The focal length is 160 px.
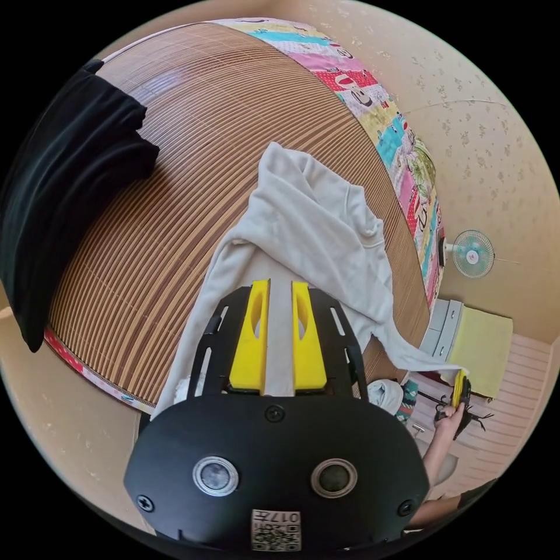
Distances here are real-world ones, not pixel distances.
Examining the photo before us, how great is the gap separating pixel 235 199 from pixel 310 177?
140mm

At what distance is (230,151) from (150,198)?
0.137 meters

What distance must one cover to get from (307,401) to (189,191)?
253mm

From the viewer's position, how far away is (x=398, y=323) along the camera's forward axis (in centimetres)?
58.8

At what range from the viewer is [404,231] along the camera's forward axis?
51.7 centimetres

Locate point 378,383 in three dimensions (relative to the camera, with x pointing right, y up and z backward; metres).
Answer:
(0.382, -0.387, -0.521)

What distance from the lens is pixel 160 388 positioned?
18.2 centimetres

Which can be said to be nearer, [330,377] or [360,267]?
[330,377]

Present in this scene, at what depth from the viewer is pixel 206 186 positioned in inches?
7.41

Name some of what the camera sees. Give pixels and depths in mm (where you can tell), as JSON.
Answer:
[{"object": "white long sleeve shirt", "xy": [315, 227], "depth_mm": 267}, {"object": "black garment", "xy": [70, 192]}, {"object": "patterned sheet", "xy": [402, 146]}, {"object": "wall fan", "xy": [472, 254]}, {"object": "bamboo mat", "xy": [192, 175], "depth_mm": 175}]

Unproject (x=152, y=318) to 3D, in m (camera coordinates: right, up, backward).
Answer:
(-0.176, -0.043, -0.176)

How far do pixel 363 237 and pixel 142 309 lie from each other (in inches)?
17.36

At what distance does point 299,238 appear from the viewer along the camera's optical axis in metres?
0.253

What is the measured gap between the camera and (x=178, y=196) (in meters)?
0.173

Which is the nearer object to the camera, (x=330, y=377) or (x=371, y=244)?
(x=330, y=377)

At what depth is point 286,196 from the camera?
0.224 meters

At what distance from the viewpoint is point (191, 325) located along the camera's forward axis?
19.6 centimetres

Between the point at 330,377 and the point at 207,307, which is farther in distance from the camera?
the point at 207,307
